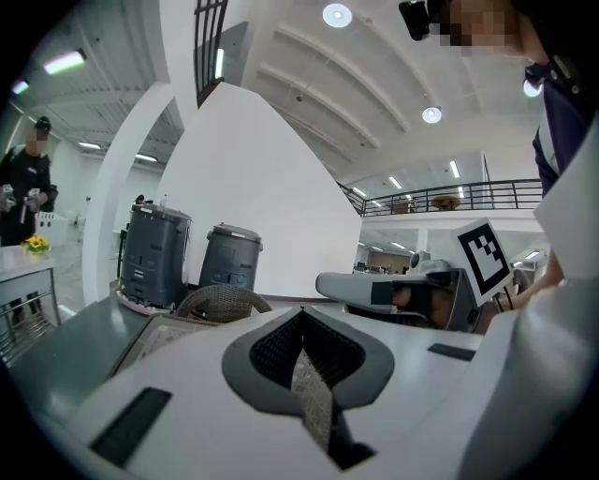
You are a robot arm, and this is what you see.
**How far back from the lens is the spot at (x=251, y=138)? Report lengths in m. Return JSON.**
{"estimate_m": 1.847}

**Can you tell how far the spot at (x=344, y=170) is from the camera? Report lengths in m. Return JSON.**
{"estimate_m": 6.383}

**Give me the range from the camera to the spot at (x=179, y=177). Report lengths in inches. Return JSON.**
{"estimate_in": 56.9}

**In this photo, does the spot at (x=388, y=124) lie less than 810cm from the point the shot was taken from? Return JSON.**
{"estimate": true}

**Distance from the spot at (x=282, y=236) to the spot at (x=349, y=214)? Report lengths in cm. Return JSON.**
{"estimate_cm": 155.7}

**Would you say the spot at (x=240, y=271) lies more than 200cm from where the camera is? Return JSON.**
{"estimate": false}

